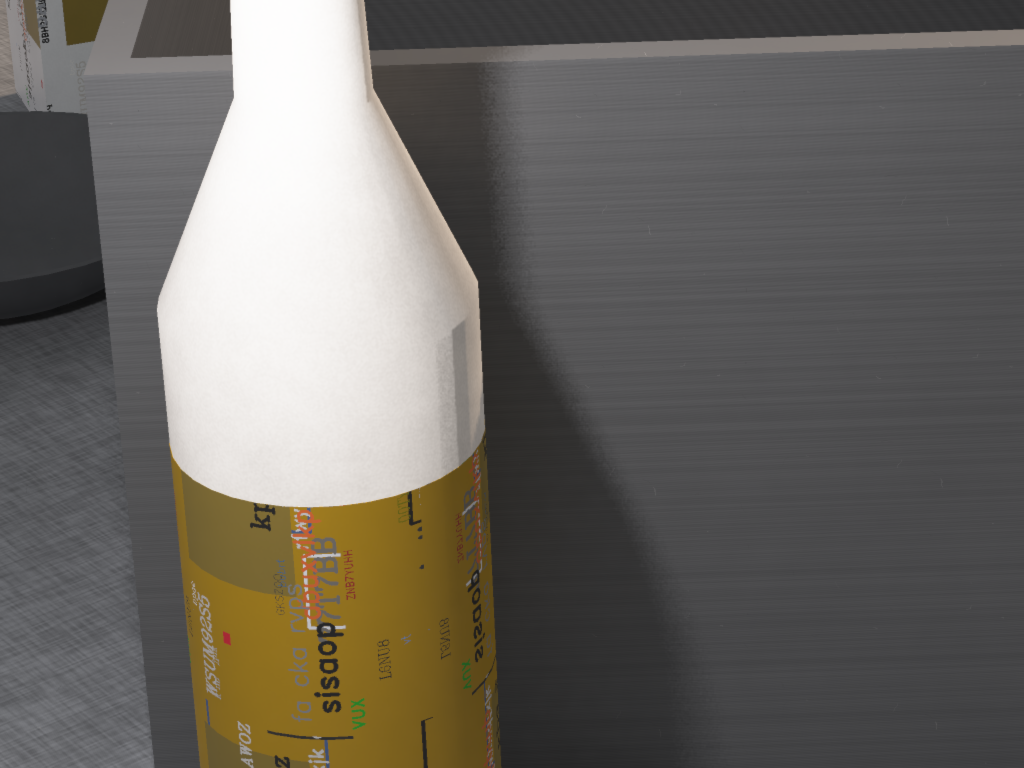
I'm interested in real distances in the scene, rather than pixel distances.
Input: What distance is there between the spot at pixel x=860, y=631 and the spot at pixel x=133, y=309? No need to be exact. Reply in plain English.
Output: Approximately 8 inches.
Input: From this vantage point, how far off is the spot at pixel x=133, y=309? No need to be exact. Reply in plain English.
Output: The depth is 34 inches.
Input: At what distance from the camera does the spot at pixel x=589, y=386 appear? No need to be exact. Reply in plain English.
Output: I'd estimate 34 inches.
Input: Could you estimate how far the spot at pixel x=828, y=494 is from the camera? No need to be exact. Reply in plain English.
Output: Roughly 35 inches from the viewpoint.
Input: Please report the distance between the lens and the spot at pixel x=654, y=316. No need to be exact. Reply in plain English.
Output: About 34 inches.
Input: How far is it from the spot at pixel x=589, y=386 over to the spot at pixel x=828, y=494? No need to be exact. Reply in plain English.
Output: It comes to 3 inches.
